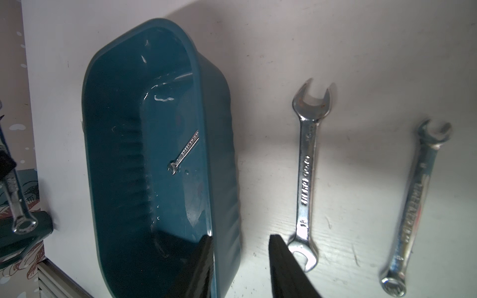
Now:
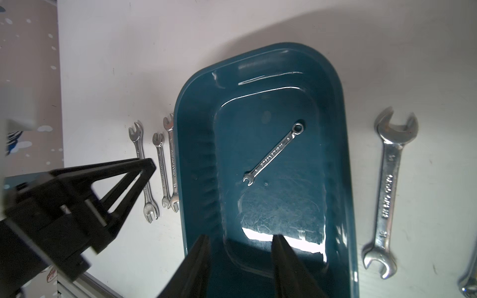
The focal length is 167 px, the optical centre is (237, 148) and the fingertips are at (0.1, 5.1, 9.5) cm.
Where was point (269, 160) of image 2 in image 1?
[188, 149]
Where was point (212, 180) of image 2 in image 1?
[140, 169]
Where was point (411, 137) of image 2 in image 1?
[326, 111]
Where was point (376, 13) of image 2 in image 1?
out of view
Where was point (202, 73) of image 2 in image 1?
[98, 57]
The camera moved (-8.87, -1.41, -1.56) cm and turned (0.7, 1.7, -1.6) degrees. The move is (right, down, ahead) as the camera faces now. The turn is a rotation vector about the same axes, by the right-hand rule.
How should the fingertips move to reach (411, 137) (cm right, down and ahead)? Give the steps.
Match in image 1: (326, 111)
Lens distortion: small
Without the rotation = (326, 111) rotated by (-0.7, -1.7, 1.6) degrees = (320, 116)
Disparity in x = 320 − 411 = -91 px
Pixels from centre = 320 − 237 = 83 px
Depth = (focal length × move right − pixels from centre × move ahead) ÷ disparity = (167 × (-8.87) − 83 × (-1.56)) ÷ (-91) = (-1481.29 − (-129.48)) ÷ (-91) = -1351.81 ÷ (-91) = 14.9 cm
Right of the camera = (x − centre x) × depth ÷ focal length = (411 − 237) × 14.9 ÷ 167 = 15.5 cm
Down from the camera = (y − centre y) × depth ÷ focal length = (137 − 148) × 14.9 ÷ 167 = -1.0 cm
Offset = (right, down, depth) − fingertips = (15.5, -1.0, 14.9) − (0.1, 5.1, 9.5) = (15.4, -6.1, 5.4) cm
Is that point where the fingertips would close? no
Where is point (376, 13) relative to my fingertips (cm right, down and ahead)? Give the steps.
Match in image 1: out of view, so can't triangulate
Depth ≈ 15.8 cm
Right of the camera ≈ 13.1 cm
Down from the camera ≈ -11.9 cm
Offset = (right, down, depth) − fingertips = (13.1, -11.9, 15.8) − (0.1, 5.1, 9.5) = (13.0, -17.0, 6.3) cm
Is that point where the fingertips would close? no
